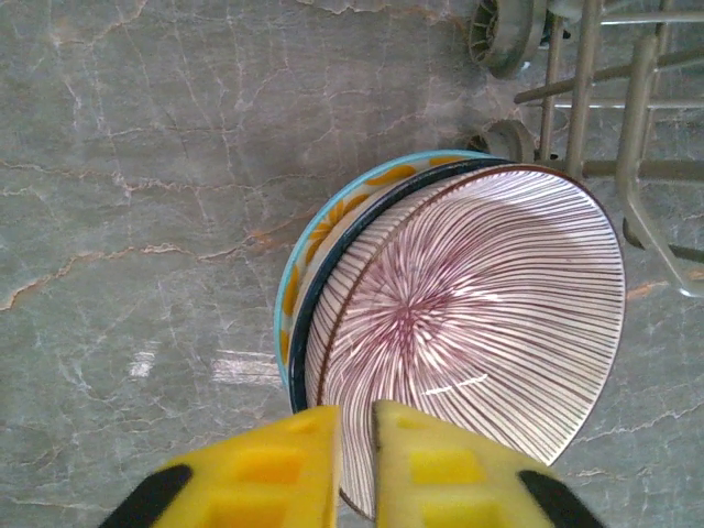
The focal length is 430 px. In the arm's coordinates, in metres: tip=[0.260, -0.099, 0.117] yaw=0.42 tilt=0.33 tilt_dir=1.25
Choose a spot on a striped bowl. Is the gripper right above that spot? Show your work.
Striped bowl: pixel (473, 307)
Going straight down, the gripper lands at: (301, 293)
Error right in the picture ≈ 0.061 m
Error up in the picture ≈ 0.002 m
Picture right, in the arm's axes = (cos(yaw), sin(yaw)) = (cos(0.42), sin(0.42)) = (0.913, 0.408)
Picture up, in the arm's axes = (-sin(yaw), cos(yaw)) = (-0.408, 0.913)
Move = error right × picture right + error up × picture up = 0.061 × (0.913, 0.408) + 0.002 × (-0.408, 0.913) = (0.055, 0.027) m
Target = tip + move = (0.260, -0.099) + (0.055, 0.027) = (0.315, -0.072) m
Length of the move = √(0.055² + 0.027²) = 0.061 m
Lined up (within 0.02 m)? 0.061 ≥ 0.02, so no
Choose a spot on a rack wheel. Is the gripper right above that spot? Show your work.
Rack wheel: pixel (504, 26)
Going straight down, the gripper lands at: (301, 293)
Error right in the picture ≈ 0.079 m
Error up in the picture ≈ 0.106 m
Picture right, in the arm's axes = (cos(yaw), sin(yaw)) = (cos(0.42), sin(0.42)) = (0.913, 0.408)
Picture up, in the arm's axes = (-sin(yaw), cos(yaw)) = (-0.408, 0.913)
Move = error right × picture right + error up × picture up = 0.079 × (0.913, 0.408) + 0.106 × (-0.408, 0.913) = (0.029, 0.129) m
Target = tip + move = (0.260, -0.099) + (0.029, 0.129) = (0.289, 0.030) m
Length of the move = √(0.029² + 0.129²) = 0.132 m
Lined up (within 0.02 m)? 0.132 ≥ 0.02, so no
